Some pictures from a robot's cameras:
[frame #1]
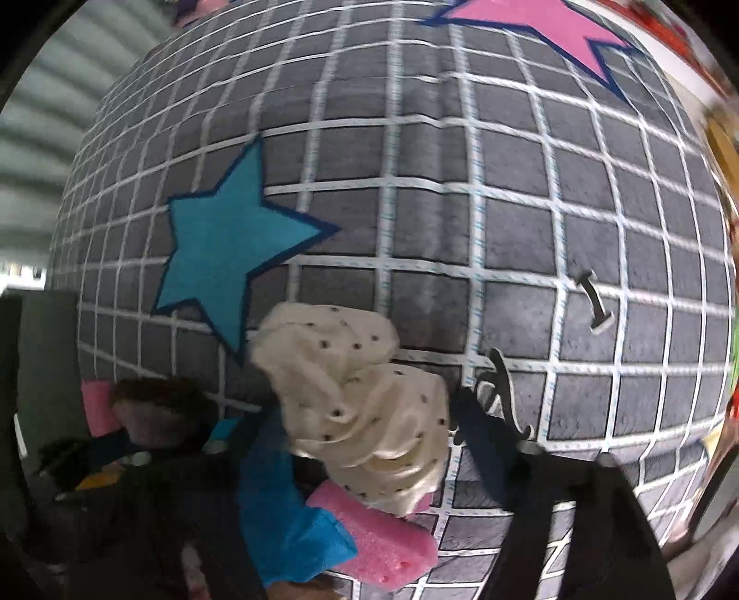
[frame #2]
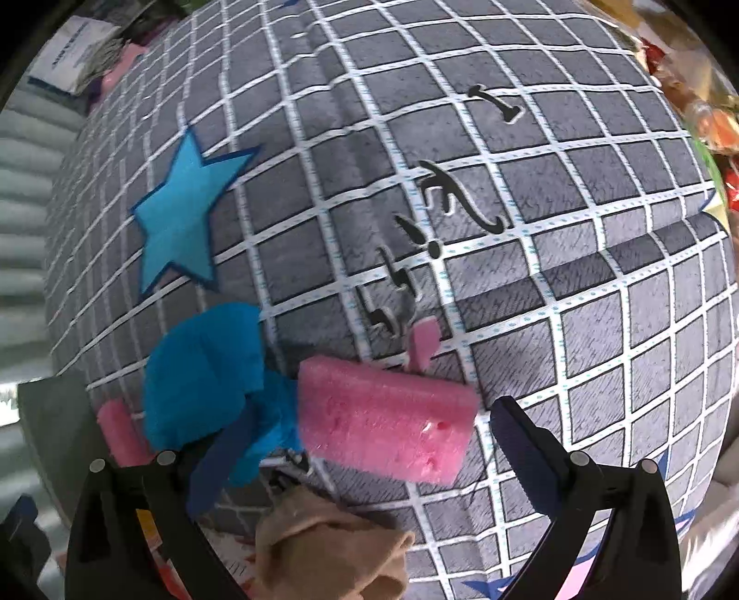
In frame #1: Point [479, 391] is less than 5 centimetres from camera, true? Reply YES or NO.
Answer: NO
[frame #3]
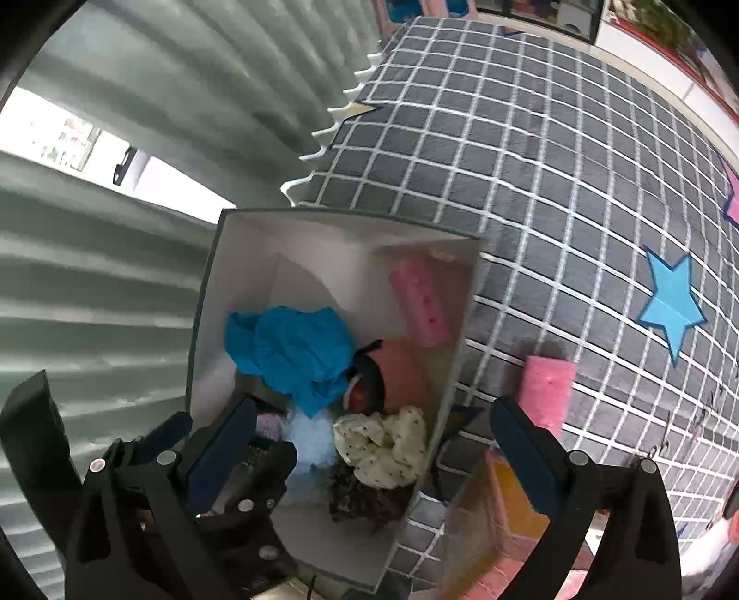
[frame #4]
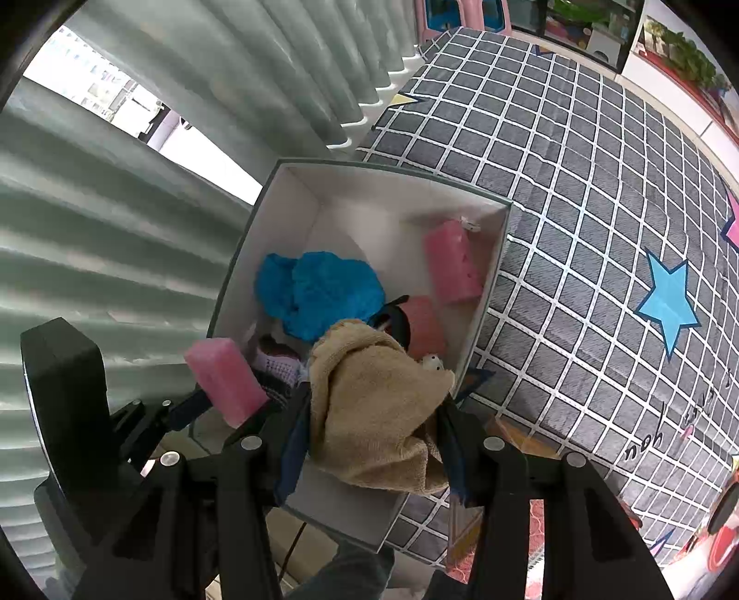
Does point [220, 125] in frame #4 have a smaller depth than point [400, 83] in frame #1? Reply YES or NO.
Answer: NO
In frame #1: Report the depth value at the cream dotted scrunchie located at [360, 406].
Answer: roughly 8.8 centimetres
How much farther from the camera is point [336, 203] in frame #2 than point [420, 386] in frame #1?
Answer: 2.9 centimetres
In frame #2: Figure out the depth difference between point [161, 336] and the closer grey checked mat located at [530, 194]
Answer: roughly 4.4 centimetres
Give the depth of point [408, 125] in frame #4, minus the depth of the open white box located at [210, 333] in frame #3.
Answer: 7.6 centimetres
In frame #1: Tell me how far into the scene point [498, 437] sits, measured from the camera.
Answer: roughly 7.5 centimetres
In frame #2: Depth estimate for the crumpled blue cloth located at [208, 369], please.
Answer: roughly 8.6 centimetres
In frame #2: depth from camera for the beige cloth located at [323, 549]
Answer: roughly 9.1 centimetres
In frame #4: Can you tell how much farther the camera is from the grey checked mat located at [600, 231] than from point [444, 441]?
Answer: roughly 13.5 centimetres
